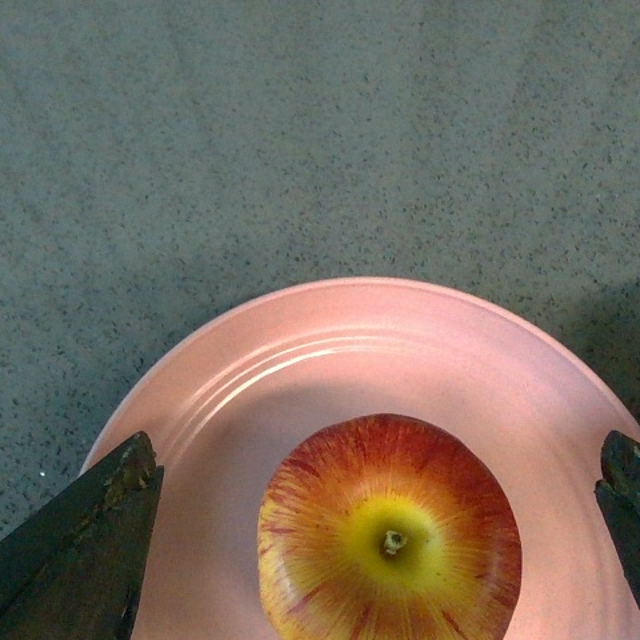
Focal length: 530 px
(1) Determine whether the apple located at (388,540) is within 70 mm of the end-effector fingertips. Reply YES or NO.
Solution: YES
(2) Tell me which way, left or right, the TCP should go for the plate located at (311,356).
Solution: Left
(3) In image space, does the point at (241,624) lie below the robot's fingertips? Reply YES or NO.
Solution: YES
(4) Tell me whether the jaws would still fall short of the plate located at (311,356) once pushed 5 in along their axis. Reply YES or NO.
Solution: NO
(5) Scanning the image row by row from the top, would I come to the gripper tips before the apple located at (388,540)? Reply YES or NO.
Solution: YES
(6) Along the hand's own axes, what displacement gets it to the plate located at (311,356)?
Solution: 13 mm left, 47 mm down, 101 mm forward
